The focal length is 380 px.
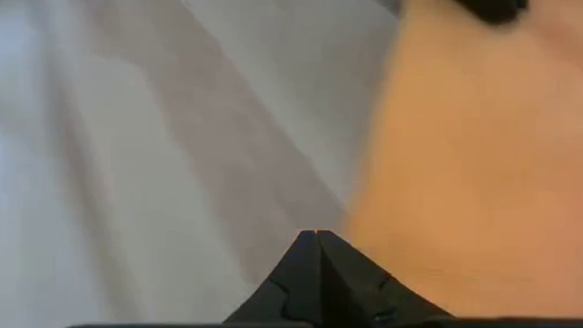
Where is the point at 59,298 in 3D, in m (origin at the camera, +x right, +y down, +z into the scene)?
(-0.096, 0.055, 0.147)

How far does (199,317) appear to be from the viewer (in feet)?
0.437

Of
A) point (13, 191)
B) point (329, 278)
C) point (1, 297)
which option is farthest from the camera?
point (13, 191)

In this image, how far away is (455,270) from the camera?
12.7cm

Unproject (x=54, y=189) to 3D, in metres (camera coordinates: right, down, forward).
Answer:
(-0.118, 0.013, 0.180)

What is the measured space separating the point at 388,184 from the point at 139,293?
0.108m

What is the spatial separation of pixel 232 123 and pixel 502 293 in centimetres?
13.1

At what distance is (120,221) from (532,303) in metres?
0.160

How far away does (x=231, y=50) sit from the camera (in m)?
0.212

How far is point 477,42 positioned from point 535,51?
2.4cm

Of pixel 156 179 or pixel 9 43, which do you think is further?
pixel 9 43

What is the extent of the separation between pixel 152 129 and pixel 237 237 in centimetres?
8.0

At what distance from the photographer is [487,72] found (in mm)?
172

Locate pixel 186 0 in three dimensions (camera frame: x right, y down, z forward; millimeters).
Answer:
(-70, -109, 249)

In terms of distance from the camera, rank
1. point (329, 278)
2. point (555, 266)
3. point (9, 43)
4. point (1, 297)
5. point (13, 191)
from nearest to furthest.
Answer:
point (329, 278) → point (555, 266) → point (1, 297) → point (13, 191) → point (9, 43)

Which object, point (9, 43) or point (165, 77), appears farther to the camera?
point (9, 43)

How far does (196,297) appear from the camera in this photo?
0.138 metres

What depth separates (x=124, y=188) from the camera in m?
0.172

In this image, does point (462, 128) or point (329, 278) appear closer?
point (329, 278)

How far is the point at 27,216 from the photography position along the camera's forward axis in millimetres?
173

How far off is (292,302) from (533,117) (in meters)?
0.141

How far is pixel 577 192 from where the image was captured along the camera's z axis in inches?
5.31

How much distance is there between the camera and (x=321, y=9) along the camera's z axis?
8.57 inches
